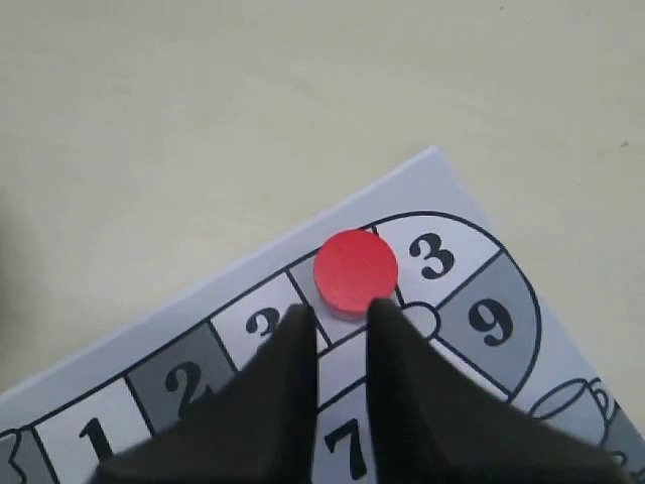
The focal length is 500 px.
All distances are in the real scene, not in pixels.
- straight-line distance point (452,220) to point (467,23): 12 cm
- point (96,88) depth estimate: 29 cm
- depth to point (467,23): 29 cm
